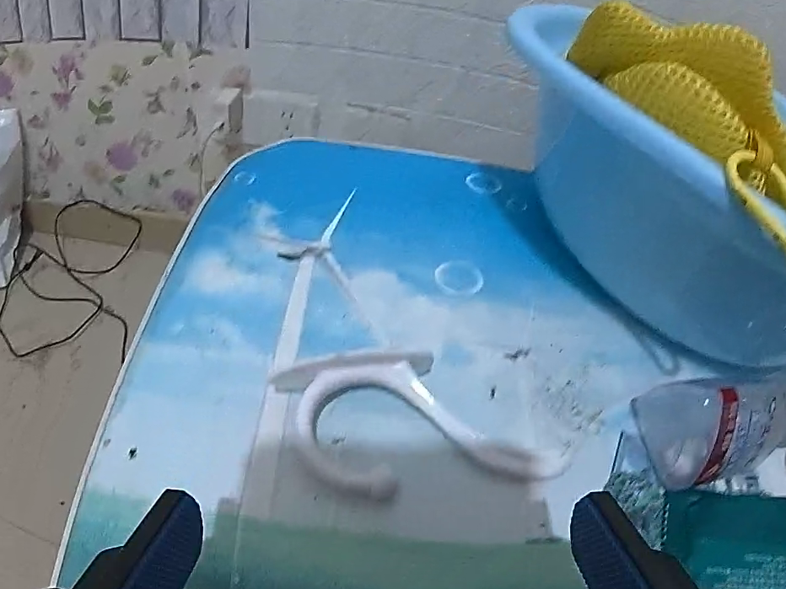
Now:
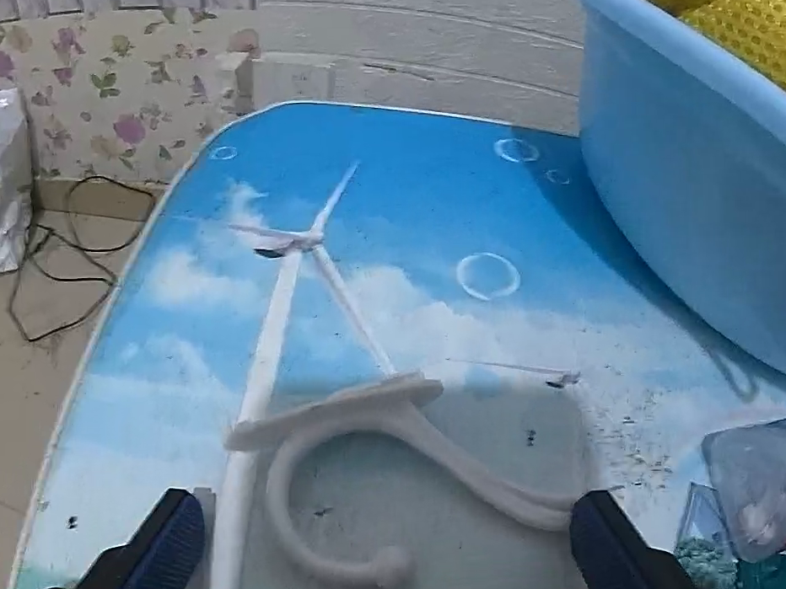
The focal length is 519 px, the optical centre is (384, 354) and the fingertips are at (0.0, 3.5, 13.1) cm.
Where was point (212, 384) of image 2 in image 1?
[248, 351]
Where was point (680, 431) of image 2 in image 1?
[612, 393]
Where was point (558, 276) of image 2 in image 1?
[514, 279]
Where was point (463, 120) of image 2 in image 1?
[439, 158]
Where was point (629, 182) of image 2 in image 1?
[569, 206]
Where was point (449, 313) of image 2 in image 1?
[430, 305]
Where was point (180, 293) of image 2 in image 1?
[218, 285]
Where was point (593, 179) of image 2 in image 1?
[544, 206]
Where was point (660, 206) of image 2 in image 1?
[592, 224]
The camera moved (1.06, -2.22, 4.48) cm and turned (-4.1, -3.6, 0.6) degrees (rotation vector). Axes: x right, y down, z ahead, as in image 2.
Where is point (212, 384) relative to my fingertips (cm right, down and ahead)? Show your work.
Same point in image 1: (248, 351)
Lens distortion: small
Without the rotation = (248, 351) rotated by (4.1, 3.6, -0.6) degrees = (282, 315)
Disparity in x = 282 - 212 = 70 px
Pixels from centre = 282 - 384 = -102 px
Depth = (focal length · move right - pixels from centre · move ahead) / disparity = (519 · 1.06 - (-102) · 4.48) / 70 = (550.14 - (-456.96)) / 70 = 1007.1 / 70 = 14.4 cm
Right of the camera ≈ -5.0 cm
Down from the camera ≈ 0.9 cm
Offset = (right, down, depth) - fingertips = (-5.0, 0.9, 14.4) - (0.0, 3.5, 13.1) = (-5.0, -2.6, 1.3) cm
Would the fingertips close on that exact spot? no
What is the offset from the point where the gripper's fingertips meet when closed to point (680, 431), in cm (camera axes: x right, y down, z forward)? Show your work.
Same point in image 1: (612, 393)
Lens distortion: too large to triangulate
Estimated depth ≈ 13.8 cm
Right of the camera ≈ 9.0 cm
Down from the camera ≈ 2.3 cm
Offset = (right, down, depth) - fingertips = (9.0, 2.3, 13.8) - (0.0, 3.5, 13.1) = (9.0, -1.2, 0.7) cm
Would the fingertips close on that exact spot? no
